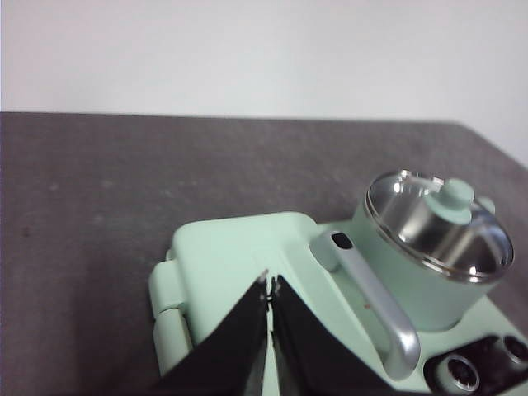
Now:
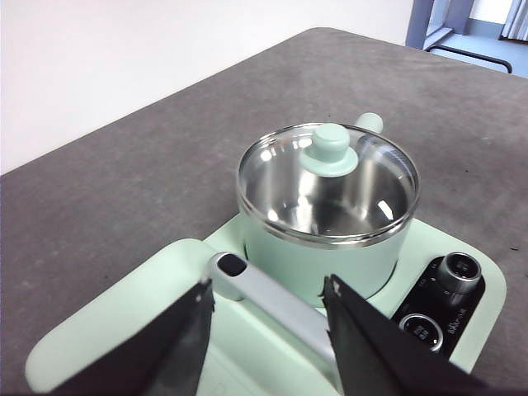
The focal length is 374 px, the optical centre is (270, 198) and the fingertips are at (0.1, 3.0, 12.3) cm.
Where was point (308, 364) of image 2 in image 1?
[368, 338]
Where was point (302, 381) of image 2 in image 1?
[359, 345]
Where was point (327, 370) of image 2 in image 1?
[383, 350]
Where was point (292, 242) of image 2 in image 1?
[393, 248]
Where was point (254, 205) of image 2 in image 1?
[376, 210]
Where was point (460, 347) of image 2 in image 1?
out of view
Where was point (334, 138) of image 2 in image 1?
[462, 193]
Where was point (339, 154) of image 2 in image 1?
[459, 206]
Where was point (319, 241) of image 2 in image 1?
[415, 256]
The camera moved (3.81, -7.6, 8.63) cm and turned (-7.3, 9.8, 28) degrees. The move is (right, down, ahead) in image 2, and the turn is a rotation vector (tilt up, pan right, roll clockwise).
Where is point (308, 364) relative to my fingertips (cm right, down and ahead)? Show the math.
Match in image 1: (368, 338)
Lens distortion: small
Without the rotation = (368, 338) rotated by (7.3, -9.8, -28) degrees = (341, 241)
Shift in y = 241 - 364 = -123 px
Pixels from centre = 241 - 198 = 43 px
Depth = (focal length * move down - pixels from centre * move ahead) / shift = (374 * (-7.6) - 43 * 8.63) / (-123) = (-2842.4 - 371.09) / (-123) = -3213.49 / (-123) = 26.1 cm
Right of the camera = (x - centre x) * depth / focal length = (308 - 270) * 26.1 / 374 = 2.7 cm
Down from the camera = (y - centre y) * depth / focal length = (364 - 198) * 26.1 / 374 = 11.6 cm
Offset = (right, down, depth) - fingertips = (2.7, 11.6, 26.1) - (0.1, 3.0, 12.3) = (2.6, 8.6, 13.8) cm
Between the fingers? no
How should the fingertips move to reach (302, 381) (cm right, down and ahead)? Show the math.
Match in image 1: (359, 345)
Lens distortion: small
Without the rotation = (359, 345) rotated by (7.3, -9.8, -28) degrees = (337, 250)
Shift in y = 250 - 381 = -131 px
Pixels from centre = 250 - 198 = 52 px
Depth = (focal length * move down - pixels from centre * move ahead) / shift = (374 * (-7.6) - 52 * 8.63) / (-131) = (-2842.4 - 448.76) / (-131) = -3291.16 / (-131) = 25.1 cm
Right of the camera = (x - centre x) * depth / focal length = (302 - 270) * 25.1 / 374 = 2.1 cm
Down from the camera = (y - centre y) * depth / focal length = (381 - 198) * 25.1 / 374 = 12.3 cm
Offset = (right, down, depth) - fingertips = (2.1, 12.3, 25.1) - (0.1, 3.0, 12.3) = (2.0, 9.3, 12.8) cm
Between the fingers? no
